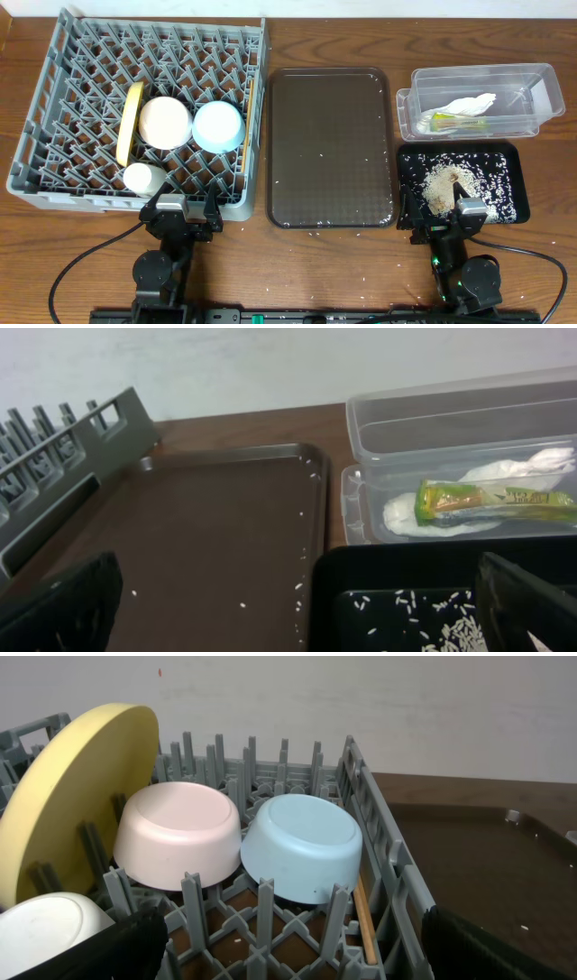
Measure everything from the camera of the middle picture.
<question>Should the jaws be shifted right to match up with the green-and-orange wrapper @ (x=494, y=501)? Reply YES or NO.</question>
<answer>YES</answer>
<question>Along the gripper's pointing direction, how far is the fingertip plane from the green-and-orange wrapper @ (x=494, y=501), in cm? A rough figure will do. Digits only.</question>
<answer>19</answer>
